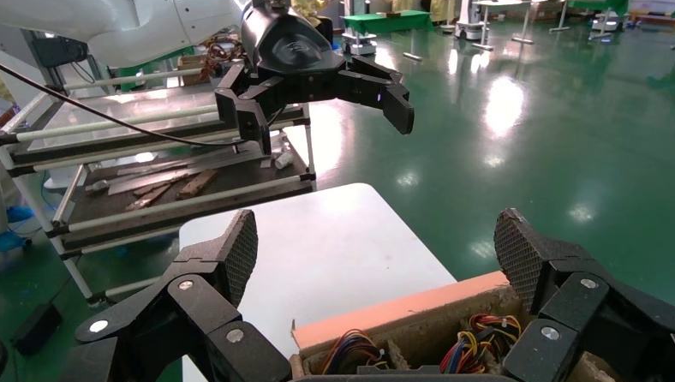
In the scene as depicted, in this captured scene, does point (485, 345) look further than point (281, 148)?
No

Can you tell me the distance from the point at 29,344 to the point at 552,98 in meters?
4.473

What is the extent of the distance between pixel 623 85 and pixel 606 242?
3019 millimetres

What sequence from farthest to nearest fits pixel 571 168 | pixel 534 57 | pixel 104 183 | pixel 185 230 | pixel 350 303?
1. pixel 534 57
2. pixel 571 168
3. pixel 104 183
4. pixel 185 230
5. pixel 350 303

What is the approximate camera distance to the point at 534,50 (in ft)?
17.736

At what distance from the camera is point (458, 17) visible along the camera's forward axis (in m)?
5.990

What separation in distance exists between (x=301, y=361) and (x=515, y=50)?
239.40 inches

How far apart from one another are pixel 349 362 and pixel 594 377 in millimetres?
249

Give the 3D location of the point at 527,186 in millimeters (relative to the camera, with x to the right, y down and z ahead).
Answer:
(1306, -33, 2516)

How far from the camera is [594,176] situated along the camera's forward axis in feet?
8.432

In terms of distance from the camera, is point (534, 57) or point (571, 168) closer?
point (571, 168)

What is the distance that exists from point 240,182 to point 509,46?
5358 millimetres

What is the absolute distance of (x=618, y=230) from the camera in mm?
2086

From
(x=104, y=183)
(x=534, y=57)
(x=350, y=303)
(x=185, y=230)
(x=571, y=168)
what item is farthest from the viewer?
(x=534, y=57)

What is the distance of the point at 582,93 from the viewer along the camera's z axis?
3.880 meters

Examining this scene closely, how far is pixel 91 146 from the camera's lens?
1396mm

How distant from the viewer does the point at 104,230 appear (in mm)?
1563

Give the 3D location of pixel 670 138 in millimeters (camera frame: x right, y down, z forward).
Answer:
(2746, -436, 2966)

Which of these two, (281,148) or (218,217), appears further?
(281,148)

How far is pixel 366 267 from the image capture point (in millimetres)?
858

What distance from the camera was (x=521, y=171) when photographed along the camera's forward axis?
2671 mm

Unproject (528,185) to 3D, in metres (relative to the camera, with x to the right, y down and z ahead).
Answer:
(1.324, -0.039, 2.527)

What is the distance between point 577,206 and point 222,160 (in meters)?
2.150
